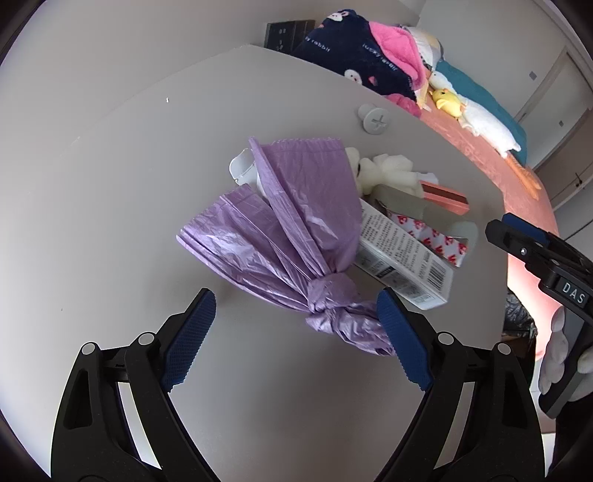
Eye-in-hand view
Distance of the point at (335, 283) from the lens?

~0.113 meters

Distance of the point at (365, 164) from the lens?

~0.160 meters

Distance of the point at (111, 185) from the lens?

~0.137 meters

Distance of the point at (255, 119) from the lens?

~0.193 meters

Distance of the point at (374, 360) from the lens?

~0.123 meters

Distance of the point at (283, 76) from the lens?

~0.242 meters

